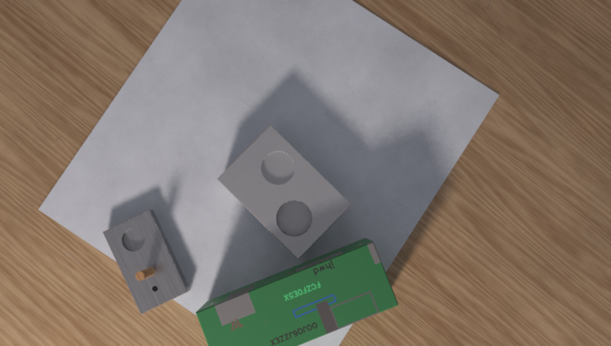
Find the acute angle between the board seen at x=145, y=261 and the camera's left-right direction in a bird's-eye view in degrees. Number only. 64
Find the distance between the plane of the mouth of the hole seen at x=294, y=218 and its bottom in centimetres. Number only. 1.9
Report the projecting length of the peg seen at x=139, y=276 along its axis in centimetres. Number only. 3.0
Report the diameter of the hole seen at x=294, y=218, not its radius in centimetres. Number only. 2.8
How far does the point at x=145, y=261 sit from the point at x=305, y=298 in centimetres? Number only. 13.4
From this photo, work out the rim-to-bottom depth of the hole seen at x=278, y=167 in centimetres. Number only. 0.3
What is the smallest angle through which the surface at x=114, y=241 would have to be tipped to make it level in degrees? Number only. 0
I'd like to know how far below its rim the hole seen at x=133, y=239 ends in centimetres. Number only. 0.5
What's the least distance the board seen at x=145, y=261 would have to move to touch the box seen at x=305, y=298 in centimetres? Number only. 1.6
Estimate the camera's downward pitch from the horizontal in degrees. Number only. 86
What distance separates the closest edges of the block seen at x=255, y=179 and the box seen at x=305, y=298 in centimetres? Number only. 0.6
